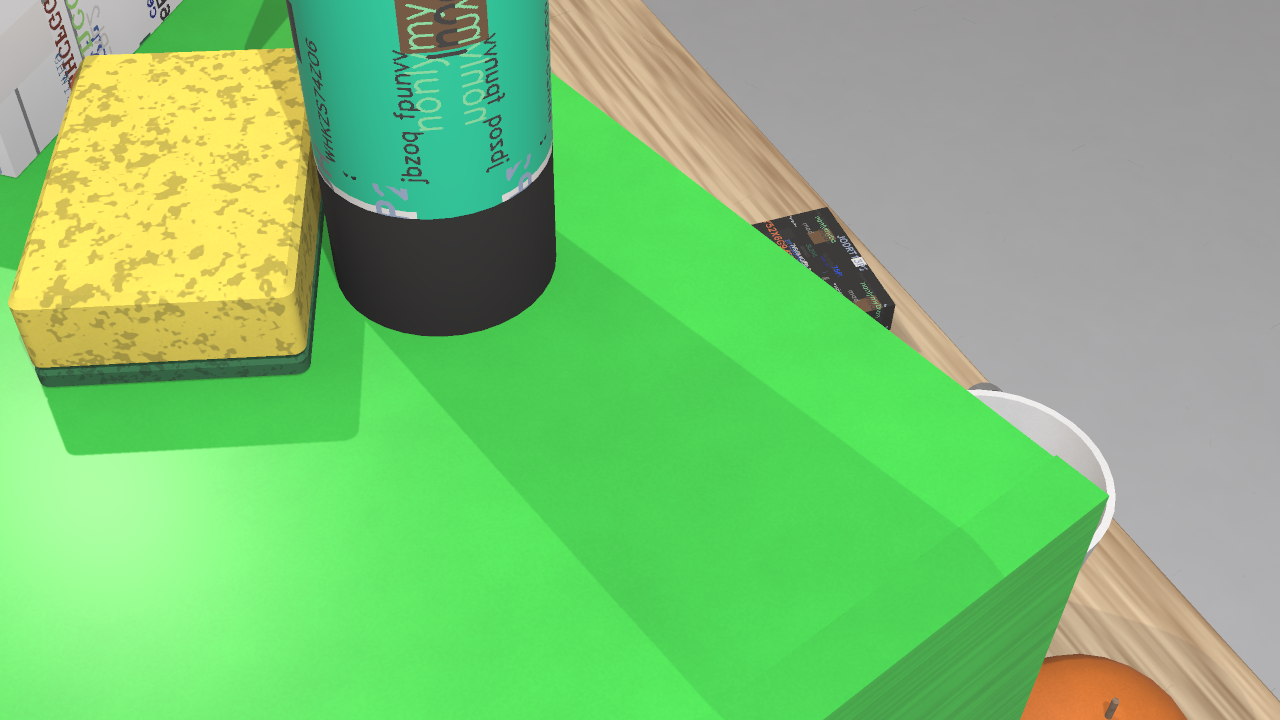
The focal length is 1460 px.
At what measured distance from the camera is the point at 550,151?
1.207ft

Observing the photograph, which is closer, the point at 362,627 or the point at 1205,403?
the point at 362,627

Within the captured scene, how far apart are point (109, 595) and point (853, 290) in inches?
18.30

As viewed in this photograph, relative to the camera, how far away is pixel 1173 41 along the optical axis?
2284 mm

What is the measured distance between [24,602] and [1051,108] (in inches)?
79.76

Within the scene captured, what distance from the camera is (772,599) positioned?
0.325 m

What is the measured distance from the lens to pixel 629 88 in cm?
88.0

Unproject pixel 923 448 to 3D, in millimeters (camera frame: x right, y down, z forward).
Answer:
(69, 22, 356)

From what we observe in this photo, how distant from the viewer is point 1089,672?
519 mm

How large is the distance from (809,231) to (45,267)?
1.520 ft

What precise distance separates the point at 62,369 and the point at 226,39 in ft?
0.499

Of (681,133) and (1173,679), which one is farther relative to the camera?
(681,133)

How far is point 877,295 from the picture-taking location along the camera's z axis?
719 millimetres

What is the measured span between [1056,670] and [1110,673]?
1.9 cm

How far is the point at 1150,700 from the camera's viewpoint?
512mm

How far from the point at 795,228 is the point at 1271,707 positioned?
0.316m

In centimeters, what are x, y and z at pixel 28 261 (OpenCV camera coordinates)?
(-14.7, -2.4, 35.3)

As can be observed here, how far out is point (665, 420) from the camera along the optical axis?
0.361m

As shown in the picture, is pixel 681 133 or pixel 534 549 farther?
pixel 681 133

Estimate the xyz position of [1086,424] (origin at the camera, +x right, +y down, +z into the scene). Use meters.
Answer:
(0.527, 0.076, 1.728)

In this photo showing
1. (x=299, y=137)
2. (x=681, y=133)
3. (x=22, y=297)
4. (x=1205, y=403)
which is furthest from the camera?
(x=1205, y=403)

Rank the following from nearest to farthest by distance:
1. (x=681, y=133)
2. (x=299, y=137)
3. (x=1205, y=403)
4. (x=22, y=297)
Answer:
(x=22, y=297) < (x=299, y=137) < (x=681, y=133) < (x=1205, y=403)

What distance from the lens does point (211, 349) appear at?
35.9cm
